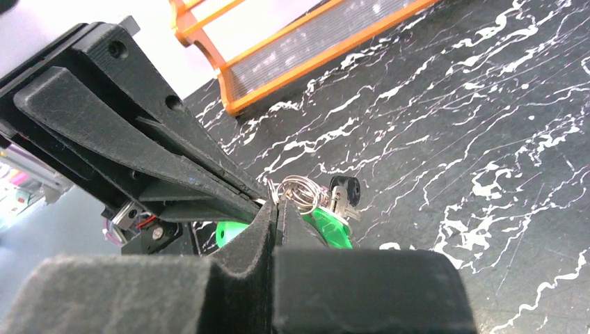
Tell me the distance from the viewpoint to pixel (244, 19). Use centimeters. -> 59.6 centimeters
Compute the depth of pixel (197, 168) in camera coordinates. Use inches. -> 5.9 inches
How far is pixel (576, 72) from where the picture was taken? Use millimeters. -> 325 millimeters
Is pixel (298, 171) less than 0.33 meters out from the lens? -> No
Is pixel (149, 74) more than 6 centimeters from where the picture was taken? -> Yes
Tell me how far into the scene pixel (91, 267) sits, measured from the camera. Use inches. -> 1.3 inches
